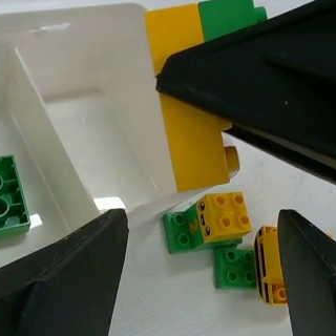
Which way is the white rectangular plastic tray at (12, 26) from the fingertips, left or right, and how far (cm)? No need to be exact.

12cm to the left

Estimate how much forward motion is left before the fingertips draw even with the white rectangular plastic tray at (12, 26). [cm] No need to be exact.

13cm

